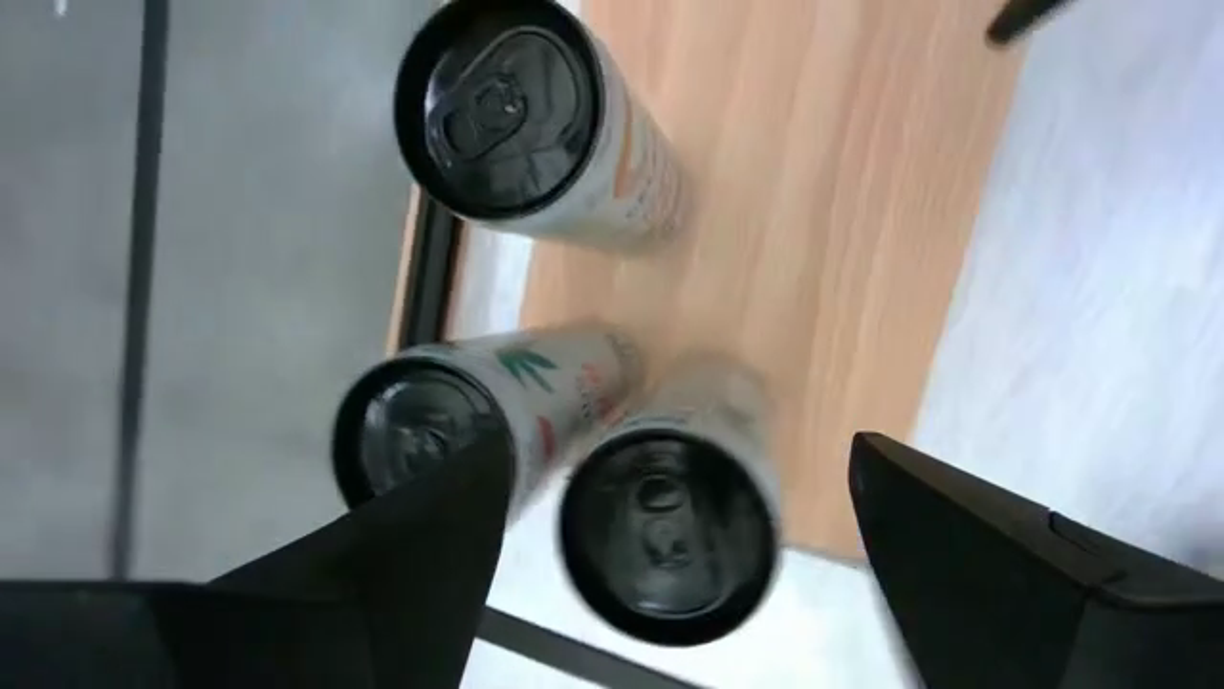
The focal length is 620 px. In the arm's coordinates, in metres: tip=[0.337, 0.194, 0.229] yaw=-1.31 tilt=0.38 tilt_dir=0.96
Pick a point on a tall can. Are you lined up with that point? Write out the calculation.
Tall can: at (674, 494)
Spot straight below the gripper: (705, 417)
Gap right in the picture: about -0.007 m
Gap up in the picture: about -0.018 m
Picture right, in the arm's axes = (cos(yaw), sin(yaw)) = (cos(-1.31), sin(-1.31)) = (0.258, -0.966)
Picture up, in the arm's axes = (-sin(yaw), cos(yaw)) = (0.966, 0.258)
Move = gap right * picture right + gap up * picture up = -0.007 * (0.258, -0.966) + (-0.018) * (0.966, 0.258) = (-0.019, 0.002) m
Goal = tip + move = (0.337, 0.194) + (-0.019, 0.002) = (0.318, 0.196) m
Distance to move = sqrt((-0.019)^2 + 0.002^2) = 0.019 m
Lined up (within 0.02 m)? 0.019 < 0.02, so yes
